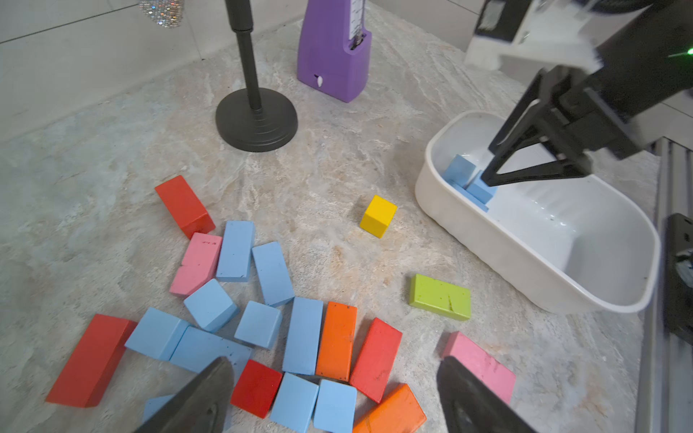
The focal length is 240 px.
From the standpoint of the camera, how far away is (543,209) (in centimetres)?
32.8

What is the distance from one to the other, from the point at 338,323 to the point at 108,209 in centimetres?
26.8

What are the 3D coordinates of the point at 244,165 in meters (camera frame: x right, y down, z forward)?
(-0.117, -0.072, 0.307)

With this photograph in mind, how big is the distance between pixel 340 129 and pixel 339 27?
0.390 ft

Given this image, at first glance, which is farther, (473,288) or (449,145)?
(449,145)

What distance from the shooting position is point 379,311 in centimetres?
24.3

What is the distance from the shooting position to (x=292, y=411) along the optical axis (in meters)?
0.175

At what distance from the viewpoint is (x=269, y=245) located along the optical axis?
0.246 metres

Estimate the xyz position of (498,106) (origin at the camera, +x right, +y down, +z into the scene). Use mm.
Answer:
(293, -203, 437)

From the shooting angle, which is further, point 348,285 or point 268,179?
point 268,179

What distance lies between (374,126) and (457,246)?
0.204 m

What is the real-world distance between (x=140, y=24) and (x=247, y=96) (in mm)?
175

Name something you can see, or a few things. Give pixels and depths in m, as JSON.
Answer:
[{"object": "green brick", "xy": [439, 297], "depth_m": 0.242}, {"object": "pink brick", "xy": [195, 262], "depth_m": 0.229}, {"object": "blue building blocks", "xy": [272, 273], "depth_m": 0.233}, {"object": "yellow cube", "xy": [379, 215], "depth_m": 0.263}]

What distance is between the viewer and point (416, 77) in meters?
0.446

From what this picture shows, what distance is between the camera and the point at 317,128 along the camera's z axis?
1.161 feet

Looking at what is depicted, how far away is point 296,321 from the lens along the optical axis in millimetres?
216

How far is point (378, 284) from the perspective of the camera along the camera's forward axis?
0.257 metres

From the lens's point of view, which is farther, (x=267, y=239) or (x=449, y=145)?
(x=449, y=145)
